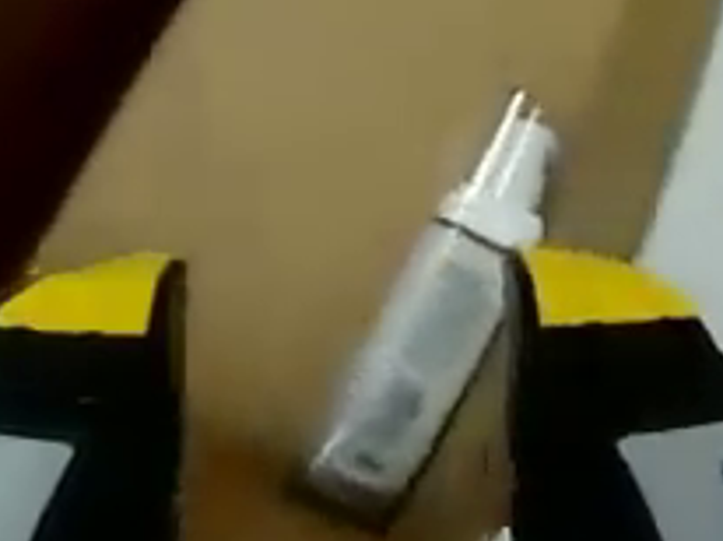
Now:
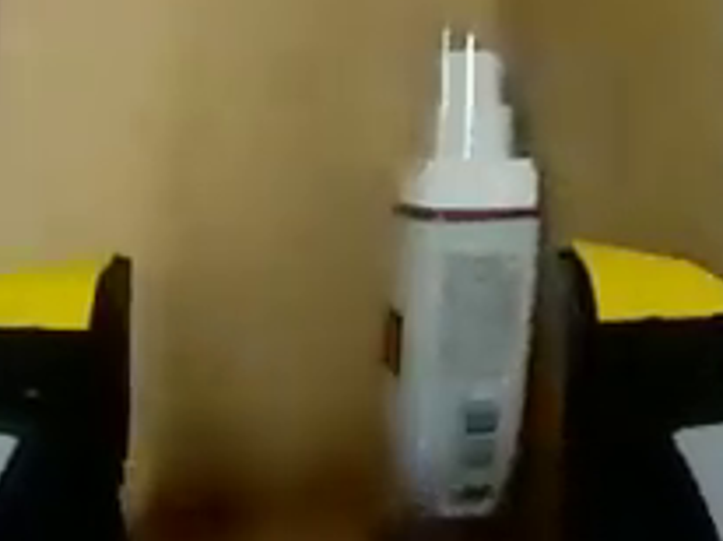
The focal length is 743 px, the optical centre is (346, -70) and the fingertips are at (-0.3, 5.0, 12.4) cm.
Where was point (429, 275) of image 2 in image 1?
[423, 279]
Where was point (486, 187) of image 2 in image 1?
[500, 225]
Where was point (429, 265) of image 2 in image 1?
[427, 271]
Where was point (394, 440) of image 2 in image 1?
[334, 407]
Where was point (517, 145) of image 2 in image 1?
[540, 206]
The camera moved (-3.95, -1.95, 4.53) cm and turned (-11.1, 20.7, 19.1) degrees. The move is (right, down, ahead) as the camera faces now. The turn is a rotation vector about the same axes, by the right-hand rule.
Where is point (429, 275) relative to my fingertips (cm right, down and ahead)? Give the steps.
In image 1: (423, 279)
Lens distortion: noticeable, but triangulation still works here
With the camera's turn undone = (423, 279) rotated by (11.1, -20.7, -19.1) degrees = (240, 121)
Parallax in x = 240 - 429 = -189 px
Pixels from centre = 240 - 346 = -106 px
Depth = (focal length × move right - pixels from centre × move ahead) / parallax = (743 × (-3.95) - (-106) × 4.53) / (-189) = (-2934.85 - (-480.18)) / (-189) = -2454.67 / (-189) = 13.0 cm
Right of the camera ≈ 1.6 cm
Down from the camera ≈ 6.6 cm
From the fingertips = (right, down, depth) - fingertips = (1.6, 6.6, 13.0) - (-0.3, 5.0, 12.4) = (1.9, 1.6, 0.6) cm
Between the fingers? maybe
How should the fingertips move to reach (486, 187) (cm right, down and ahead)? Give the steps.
In image 1: (500, 225)
Lens distortion: noticeable, but triangulation still works here
With the camera's turn undone = (500, 225) rotated by (11.1, -20.7, -19.1) degrees = (290, 46)
Parallax in x = 290 - 486 = -196 px
Pixels from centre = 290 - 346 = -56 px
Depth = (focal length × move right - pixels from centre × move ahead) / parallax = (743 × (-3.95) - (-56) × 4.53) / (-196) = (-2934.85 - (-253.68)) / (-196) = -2681.17 / (-196) = 13.7 cm
Right of the camera ≈ 2.7 cm
Down from the camera ≈ 5.0 cm
From the fingertips = (right, down, depth) - fingertips = (2.7, 5.0, 13.7) - (-0.3, 5.0, 12.4) = (3.0, 0.0, 1.3) cm
Between the fingers? maybe
